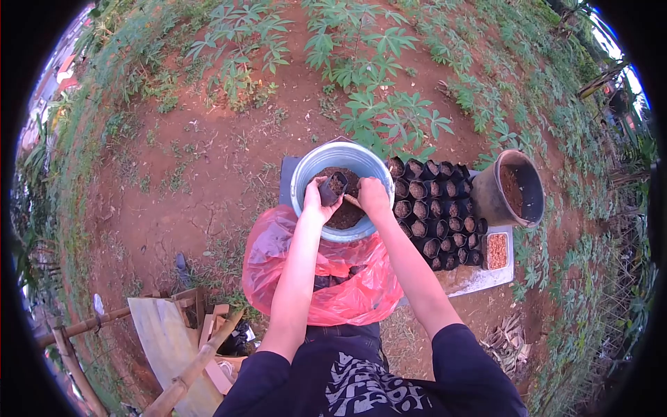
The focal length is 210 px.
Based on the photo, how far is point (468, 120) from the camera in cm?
164.8

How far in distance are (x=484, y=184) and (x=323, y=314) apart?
27.05 inches

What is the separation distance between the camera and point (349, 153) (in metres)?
0.567

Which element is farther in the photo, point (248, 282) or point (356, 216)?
point (356, 216)

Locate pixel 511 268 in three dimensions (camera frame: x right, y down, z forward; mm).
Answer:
(808, 255, 728)

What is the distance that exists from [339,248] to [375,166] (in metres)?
0.241

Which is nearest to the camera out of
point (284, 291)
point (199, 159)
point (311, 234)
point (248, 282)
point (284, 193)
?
point (284, 291)

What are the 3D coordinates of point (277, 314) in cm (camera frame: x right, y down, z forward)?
(-11.2, 18.4, 35.0)

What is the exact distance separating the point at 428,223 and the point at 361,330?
40.5cm

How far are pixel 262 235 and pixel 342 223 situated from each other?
0.224 meters

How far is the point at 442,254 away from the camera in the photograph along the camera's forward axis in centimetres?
63.4

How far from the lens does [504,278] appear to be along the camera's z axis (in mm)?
715

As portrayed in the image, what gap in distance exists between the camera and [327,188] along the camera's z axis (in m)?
0.481

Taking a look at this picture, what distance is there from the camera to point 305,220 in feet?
1.519

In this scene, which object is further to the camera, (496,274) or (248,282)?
(496,274)

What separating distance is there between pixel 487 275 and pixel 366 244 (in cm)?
59.0

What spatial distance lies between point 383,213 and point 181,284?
157.0 cm

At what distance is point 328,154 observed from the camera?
1.824 feet

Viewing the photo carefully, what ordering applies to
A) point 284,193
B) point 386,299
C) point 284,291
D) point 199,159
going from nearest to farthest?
point 284,291, point 386,299, point 284,193, point 199,159

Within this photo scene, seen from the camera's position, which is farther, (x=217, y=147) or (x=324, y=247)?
(x=217, y=147)

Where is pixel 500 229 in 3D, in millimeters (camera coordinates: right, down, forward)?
(730, 69, 753)

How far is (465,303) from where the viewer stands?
1.493 metres

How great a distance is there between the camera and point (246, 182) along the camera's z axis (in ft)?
4.709
